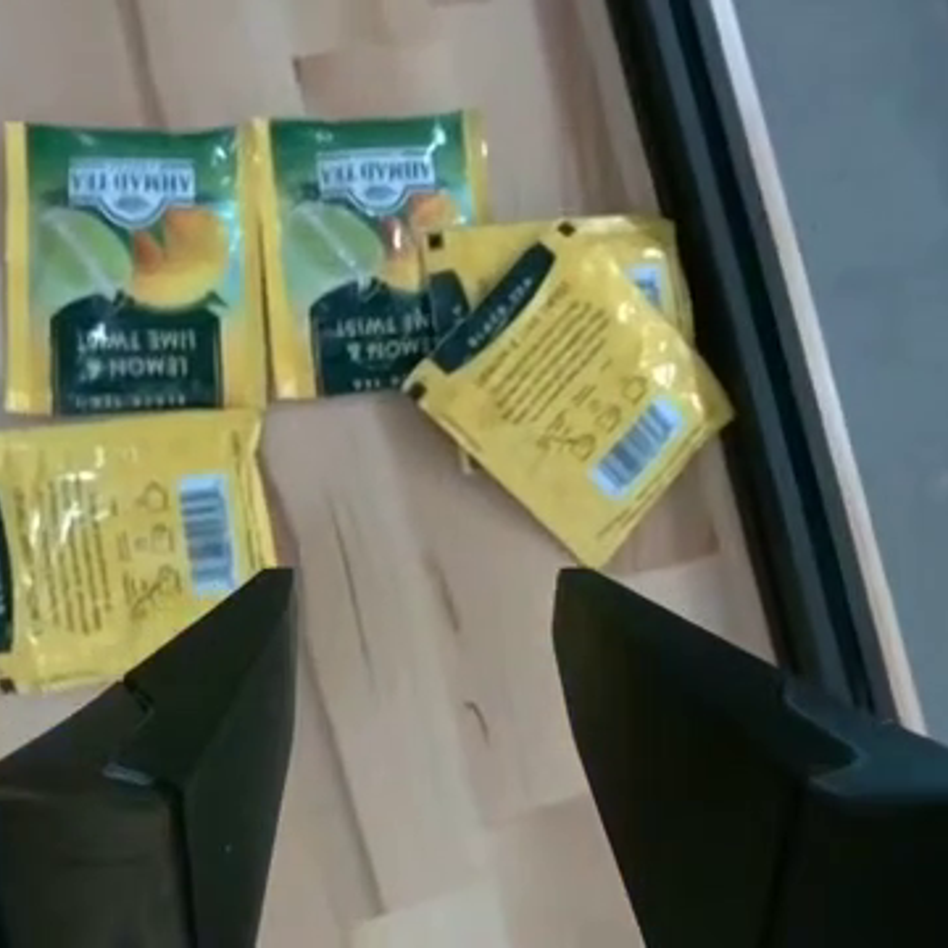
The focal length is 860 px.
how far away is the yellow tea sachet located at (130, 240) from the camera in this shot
approximately 21.8 centimeters
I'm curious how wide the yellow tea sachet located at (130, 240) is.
approximately 6.4 centimeters
